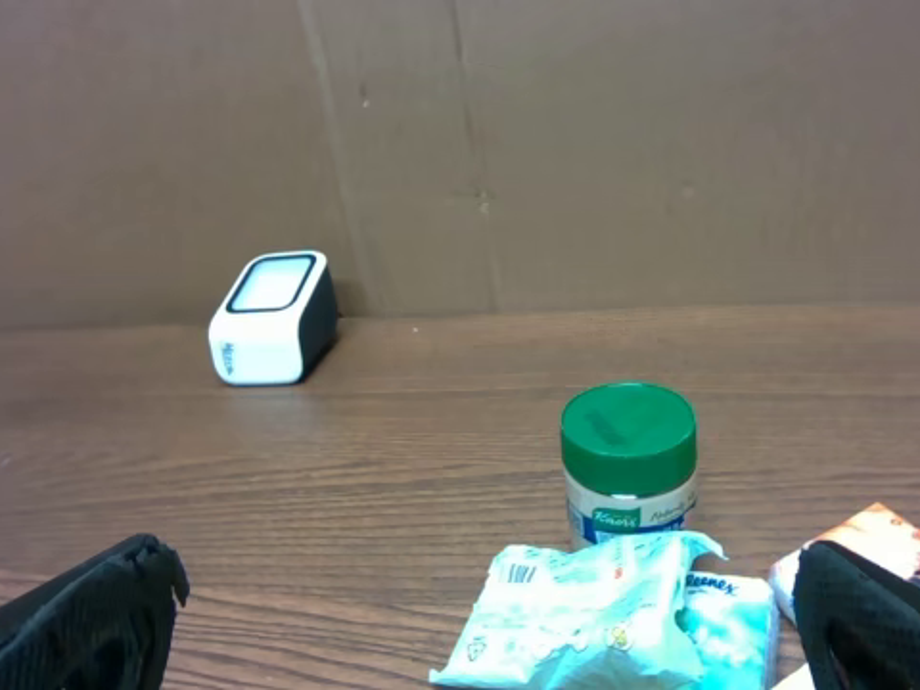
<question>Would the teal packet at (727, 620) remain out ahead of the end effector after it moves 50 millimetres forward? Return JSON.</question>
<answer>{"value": true}</answer>
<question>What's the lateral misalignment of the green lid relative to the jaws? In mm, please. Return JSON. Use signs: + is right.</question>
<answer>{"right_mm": 62}</answer>
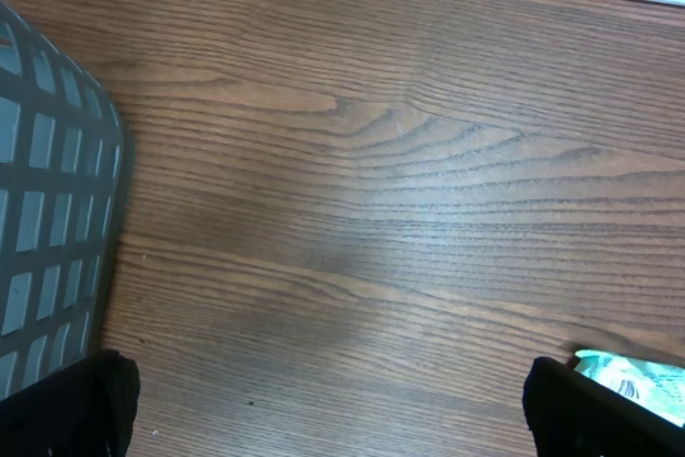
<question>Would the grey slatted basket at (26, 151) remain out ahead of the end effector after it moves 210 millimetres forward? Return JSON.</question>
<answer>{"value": false}</answer>
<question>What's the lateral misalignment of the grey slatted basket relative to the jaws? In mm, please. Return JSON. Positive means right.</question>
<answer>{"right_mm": -121}</answer>
